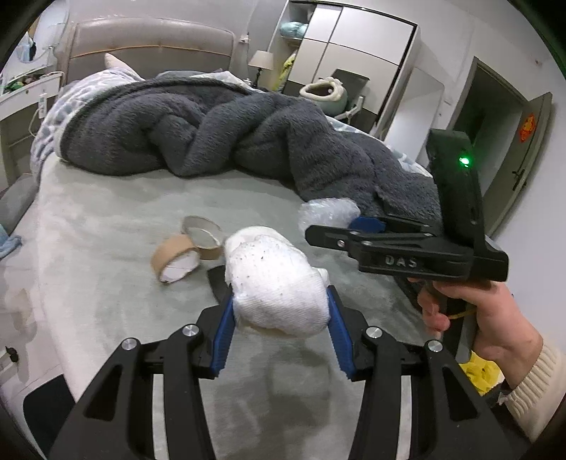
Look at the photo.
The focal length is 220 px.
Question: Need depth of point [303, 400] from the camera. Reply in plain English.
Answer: That's 14.1 cm.

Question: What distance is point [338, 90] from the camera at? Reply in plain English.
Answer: The camera is 143.6 cm from point [338, 90].

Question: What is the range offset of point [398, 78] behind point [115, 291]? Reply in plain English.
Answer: Looks like 119.2 cm.

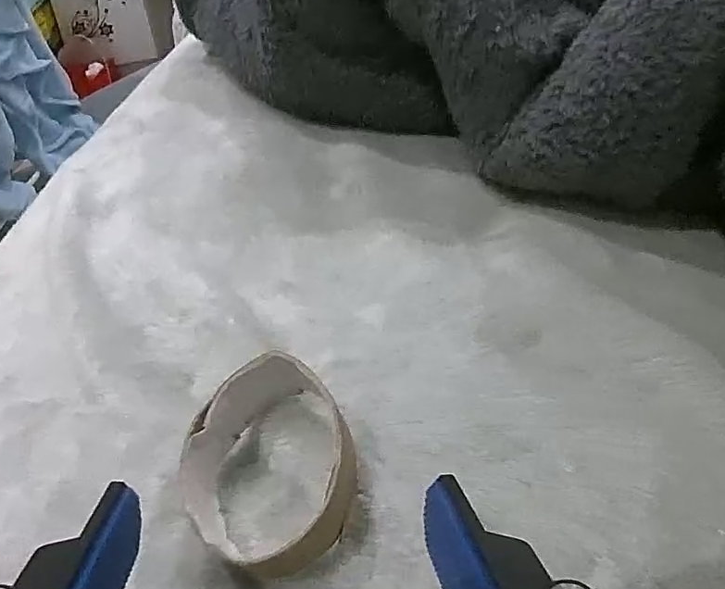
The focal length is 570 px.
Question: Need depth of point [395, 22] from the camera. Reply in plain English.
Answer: That's 25.1 cm.

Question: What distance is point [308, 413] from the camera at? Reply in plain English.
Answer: The camera is 16.8 cm from point [308, 413].

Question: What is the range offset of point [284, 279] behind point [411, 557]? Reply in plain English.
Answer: Looks like 8.1 cm.

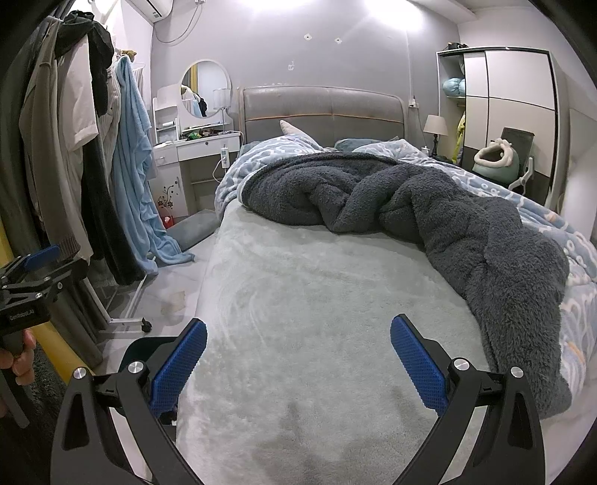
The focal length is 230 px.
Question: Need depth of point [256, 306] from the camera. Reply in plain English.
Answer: That's 31.8 cm.

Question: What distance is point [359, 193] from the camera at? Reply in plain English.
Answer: The camera is 46.9 cm from point [359, 193].

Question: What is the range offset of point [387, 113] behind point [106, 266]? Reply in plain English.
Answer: Looks like 98.5 cm.

